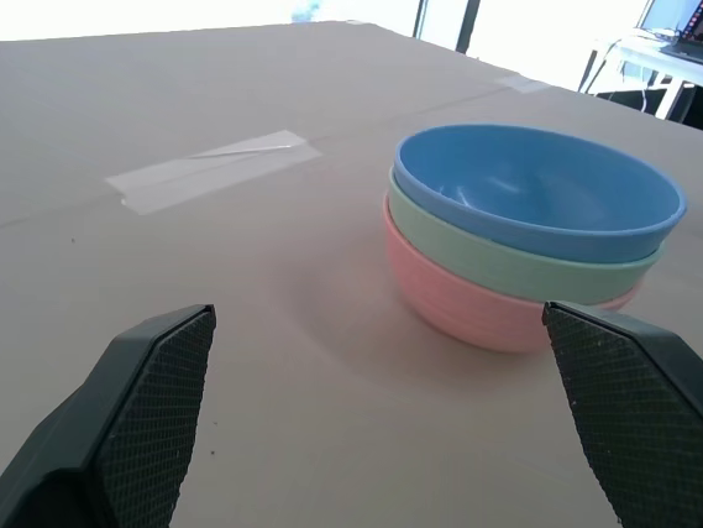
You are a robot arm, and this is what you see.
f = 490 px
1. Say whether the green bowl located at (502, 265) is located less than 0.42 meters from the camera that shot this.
yes
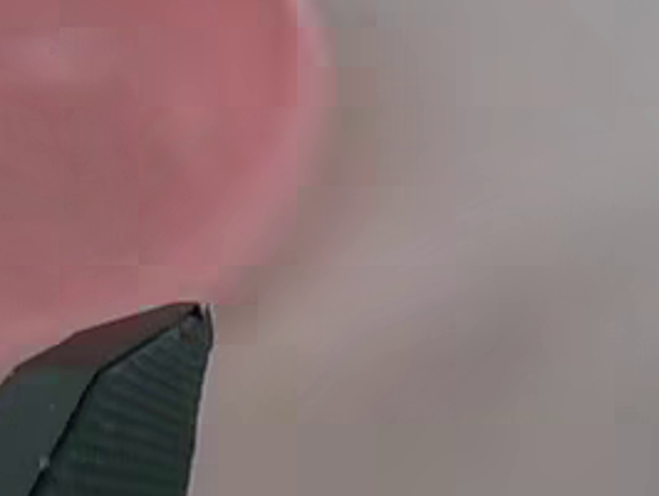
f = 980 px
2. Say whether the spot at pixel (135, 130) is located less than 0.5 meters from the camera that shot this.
yes
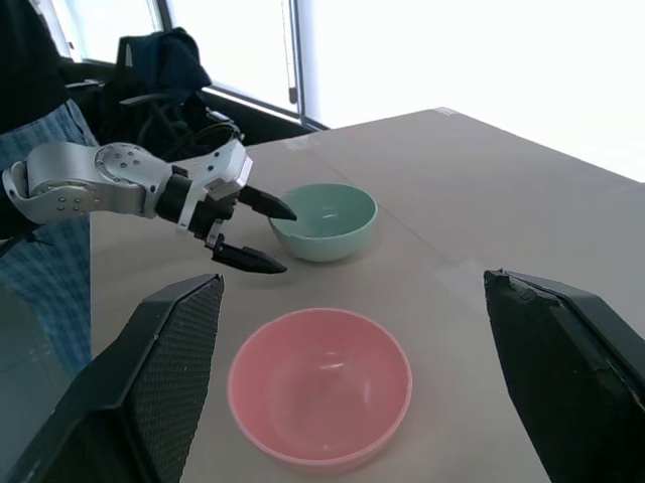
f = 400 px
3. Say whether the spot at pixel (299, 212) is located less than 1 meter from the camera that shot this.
yes
